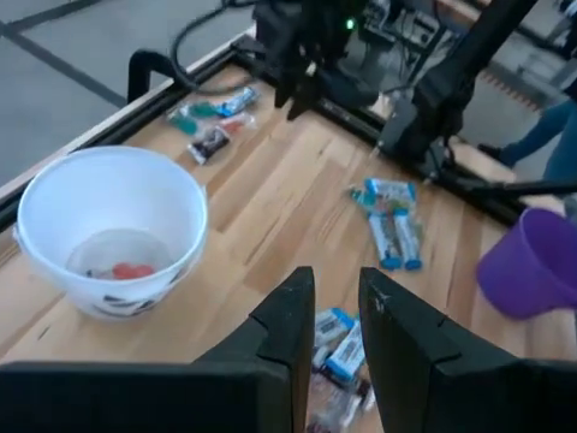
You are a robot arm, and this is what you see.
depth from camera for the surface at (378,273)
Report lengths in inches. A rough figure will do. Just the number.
4
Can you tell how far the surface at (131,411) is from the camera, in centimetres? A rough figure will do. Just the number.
4
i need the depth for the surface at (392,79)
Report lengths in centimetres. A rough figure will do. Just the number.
271
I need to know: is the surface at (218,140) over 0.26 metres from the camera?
Yes
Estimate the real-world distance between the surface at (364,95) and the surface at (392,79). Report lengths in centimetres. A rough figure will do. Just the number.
253
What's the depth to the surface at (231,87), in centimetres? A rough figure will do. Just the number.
68
